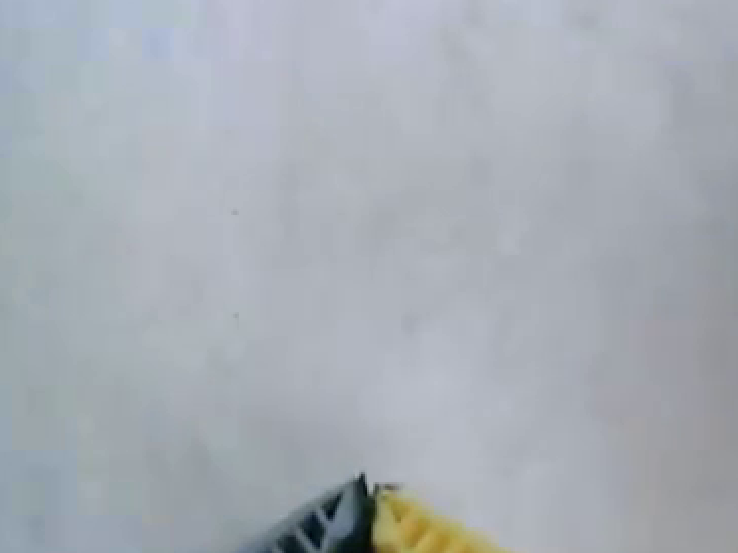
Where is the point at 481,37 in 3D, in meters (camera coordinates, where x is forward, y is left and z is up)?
(0.165, -0.020, 0.042)

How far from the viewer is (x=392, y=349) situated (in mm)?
151

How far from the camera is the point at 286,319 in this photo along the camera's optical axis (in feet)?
0.505

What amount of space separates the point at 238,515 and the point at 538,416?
5.1cm

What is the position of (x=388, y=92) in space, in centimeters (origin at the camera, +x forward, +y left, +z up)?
(16.4, -0.4, 3.2)

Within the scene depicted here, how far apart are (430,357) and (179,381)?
0.042 metres

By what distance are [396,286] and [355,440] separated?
27 mm

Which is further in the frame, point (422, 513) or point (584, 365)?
point (584, 365)

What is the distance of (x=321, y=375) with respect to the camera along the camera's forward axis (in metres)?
0.151

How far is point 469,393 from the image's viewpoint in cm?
14.7

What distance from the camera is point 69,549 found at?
14.7 cm

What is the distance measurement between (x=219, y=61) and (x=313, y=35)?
0.017 meters

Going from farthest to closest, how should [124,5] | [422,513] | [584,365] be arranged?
[124,5] → [584,365] → [422,513]

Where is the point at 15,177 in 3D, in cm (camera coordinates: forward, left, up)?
(16.6, 6.1, 1.7)

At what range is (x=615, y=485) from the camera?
141 millimetres

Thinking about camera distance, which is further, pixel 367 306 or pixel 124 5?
pixel 124 5

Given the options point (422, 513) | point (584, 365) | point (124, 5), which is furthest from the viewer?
point (124, 5)

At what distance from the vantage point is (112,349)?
0.510 ft

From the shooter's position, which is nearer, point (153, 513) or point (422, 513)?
point (422, 513)

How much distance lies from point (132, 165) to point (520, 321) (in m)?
0.072

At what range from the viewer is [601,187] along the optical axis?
155 millimetres

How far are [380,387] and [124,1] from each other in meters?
0.085

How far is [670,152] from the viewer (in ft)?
0.510
